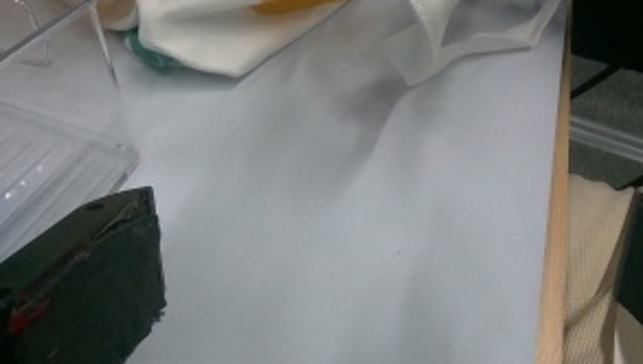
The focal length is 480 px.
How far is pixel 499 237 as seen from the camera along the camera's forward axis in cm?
20.4

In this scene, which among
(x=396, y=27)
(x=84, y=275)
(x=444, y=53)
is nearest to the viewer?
(x=84, y=275)

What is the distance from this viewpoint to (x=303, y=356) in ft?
0.54

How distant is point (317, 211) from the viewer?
20.7cm

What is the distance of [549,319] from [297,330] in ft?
0.33

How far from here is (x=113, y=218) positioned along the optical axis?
7.5 cm

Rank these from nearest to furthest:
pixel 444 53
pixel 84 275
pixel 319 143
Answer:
1. pixel 84 275
2. pixel 319 143
3. pixel 444 53

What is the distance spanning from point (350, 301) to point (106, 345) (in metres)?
0.12

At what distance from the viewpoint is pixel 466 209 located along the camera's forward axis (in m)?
0.21

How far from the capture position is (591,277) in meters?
0.27

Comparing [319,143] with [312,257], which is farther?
[319,143]

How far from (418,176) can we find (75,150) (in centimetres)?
14.6

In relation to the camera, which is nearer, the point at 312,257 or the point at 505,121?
the point at 312,257

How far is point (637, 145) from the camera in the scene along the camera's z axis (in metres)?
1.19

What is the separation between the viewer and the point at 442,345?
171 mm

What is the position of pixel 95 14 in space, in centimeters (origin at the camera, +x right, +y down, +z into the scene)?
(-7.4, -5.5, 16.0)

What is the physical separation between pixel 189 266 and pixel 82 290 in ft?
0.40

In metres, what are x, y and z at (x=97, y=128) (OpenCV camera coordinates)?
(-0.090, -0.021, 0.196)

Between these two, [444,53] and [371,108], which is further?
[444,53]

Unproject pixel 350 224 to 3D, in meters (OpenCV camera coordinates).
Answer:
(0.012, 0.018, 0.203)

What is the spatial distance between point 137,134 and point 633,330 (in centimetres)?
25.5

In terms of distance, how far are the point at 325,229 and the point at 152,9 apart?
134 millimetres

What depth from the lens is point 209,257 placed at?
0.19 m
